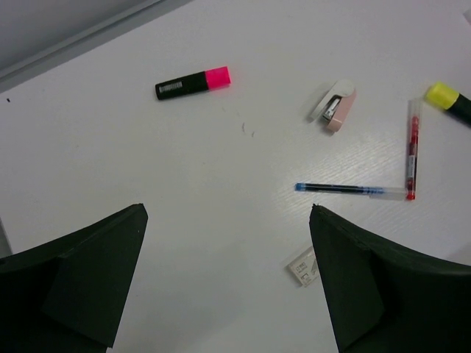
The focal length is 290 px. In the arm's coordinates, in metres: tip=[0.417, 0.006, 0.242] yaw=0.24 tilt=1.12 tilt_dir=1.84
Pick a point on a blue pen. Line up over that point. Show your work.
Blue pen: pixel (373, 191)
Going straight down, the gripper lands at: (246, 234)
Gap right in the picture ≈ 0.166 m
Gap up in the picture ≈ 0.051 m
Picture right, in the arm's axes = (cos(yaw), sin(yaw)) = (cos(0.24), sin(0.24)) = (0.971, 0.238)
Picture up, in the arm's axes = (-sin(yaw), cos(yaw)) = (-0.238, 0.971)
Move = gap right × picture right + gap up × picture up = 0.166 × (0.971, 0.238) + 0.051 × (-0.238, 0.971) = (0.149, 0.089) m
Goal = tip + move = (0.417, 0.006) + (0.149, 0.089) = (0.566, 0.095) m
Distance to move = √(0.149² + 0.089²) = 0.174 m
Lined up already (within 0.02 m)? 0.174 ≥ 0.02, so no
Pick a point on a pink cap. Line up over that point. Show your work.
Pink cap: pixel (218, 77)
Going straight down, the gripper lands at: (246, 234)
Gap right in the picture ≈ -0.034 m
Gap up in the picture ≈ 0.210 m
Picture right, in the arm's axes = (cos(yaw), sin(yaw)) = (cos(0.24), sin(0.24)) = (0.971, 0.238)
Picture up, in the arm's axes = (-sin(yaw), cos(yaw)) = (-0.238, 0.971)
Move = gap right × picture right + gap up × picture up = -0.034 × (0.971, 0.238) + 0.210 × (-0.238, 0.971) = (-0.083, 0.196) m
Goal = tip + move = (0.417, 0.006) + (-0.083, 0.196) = (0.334, 0.202) m
Distance to move = √((-0.083)² + 0.196²) = 0.213 m
Lined up already (within 0.02 m)? 0.213 ≥ 0.02, so no
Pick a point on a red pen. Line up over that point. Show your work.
Red pen: pixel (416, 104)
Going straight down, the gripper lands at: (246, 234)
Gap right in the picture ≈ 0.237 m
Gap up in the picture ≈ 0.170 m
Picture right, in the arm's axes = (cos(yaw), sin(yaw)) = (cos(0.24), sin(0.24)) = (0.971, 0.238)
Picture up, in the arm's axes = (-sin(yaw), cos(yaw)) = (-0.238, 0.971)
Move = gap right × picture right + gap up × picture up = 0.237 × (0.971, 0.238) + 0.170 × (-0.238, 0.971) = (0.190, 0.221) m
Goal = tip + move = (0.417, 0.006) + (0.190, 0.221) = (0.607, 0.227) m
Distance to move = √(0.190² + 0.221²) = 0.291 m
Lined up already (within 0.02 m)? 0.291 ≥ 0.02, so no
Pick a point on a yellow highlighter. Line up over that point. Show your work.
Yellow highlighter: pixel (444, 97)
Going straight down, the gripper lands at: (246, 234)
Gap right in the picture ≈ 0.269 m
Gap up in the picture ≈ 0.174 m
Picture right, in the arm's axes = (cos(yaw), sin(yaw)) = (cos(0.24), sin(0.24)) = (0.971, 0.238)
Picture up, in the arm's axes = (-sin(yaw), cos(yaw)) = (-0.238, 0.971)
Move = gap right × picture right + gap up × picture up = 0.269 × (0.971, 0.238) + 0.174 × (-0.238, 0.971) = (0.220, 0.233) m
Goal = tip + move = (0.417, 0.006) + (0.220, 0.233) = (0.637, 0.239) m
Distance to move = √(0.220² + 0.233²) = 0.320 m
Lined up already (within 0.02 m)? 0.320 ≥ 0.02, so no
